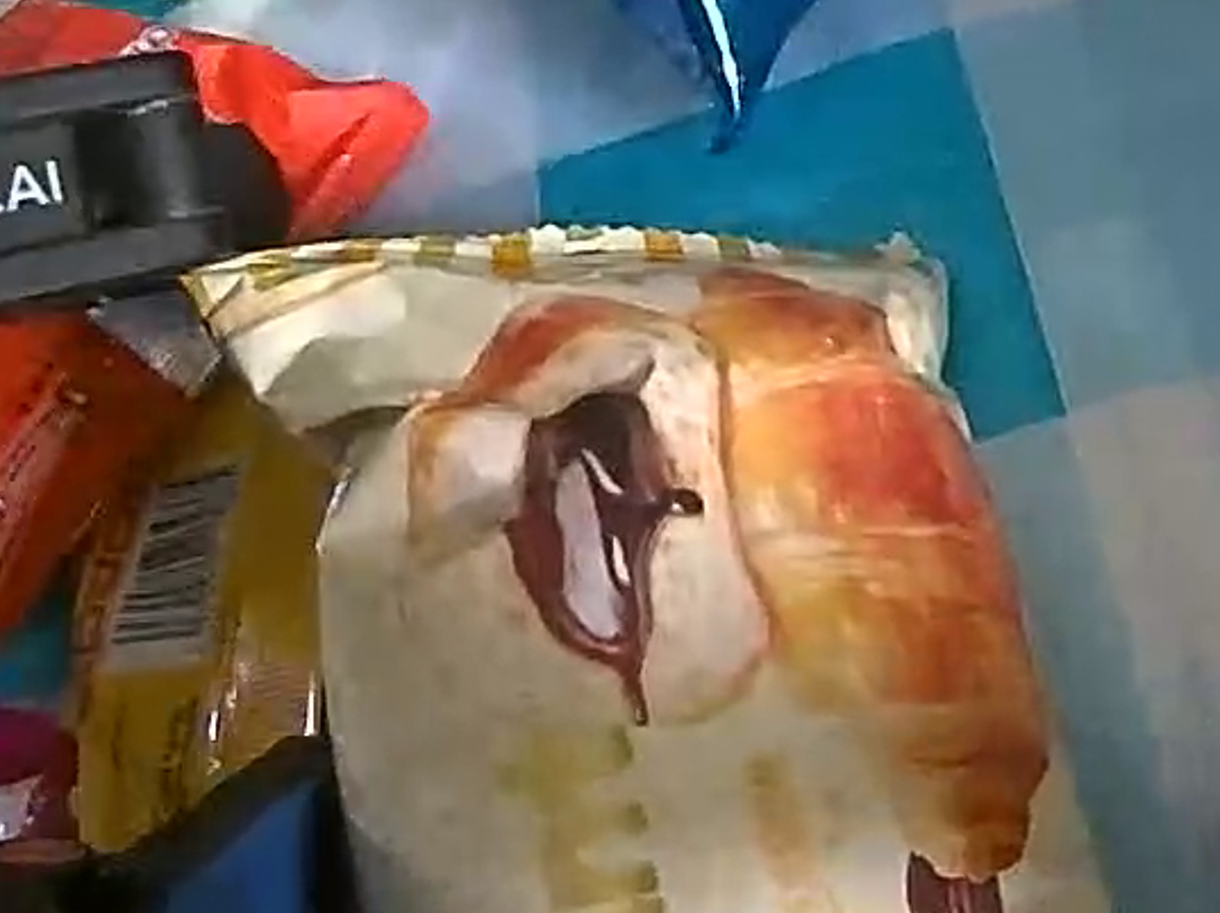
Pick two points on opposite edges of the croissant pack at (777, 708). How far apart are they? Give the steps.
Physical size ≈ 5.2 cm
Endpoints: (343, 813), (1035, 647)
Size in pixels = √((1035 − 343)² + (813 − 647)²) = 712 px
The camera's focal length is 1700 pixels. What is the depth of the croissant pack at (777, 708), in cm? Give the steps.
Depth = focal length × physical size / size in pixels = 1700 × 5.2 / 712 = 12.4 cm
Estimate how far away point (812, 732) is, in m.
0.117
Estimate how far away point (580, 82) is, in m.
0.221
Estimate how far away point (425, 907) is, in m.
0.113
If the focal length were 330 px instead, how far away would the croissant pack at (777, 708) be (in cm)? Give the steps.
Depth = focal length × physical size / size in pixels = 330 × 5.2 / 712 = 2.4 cm
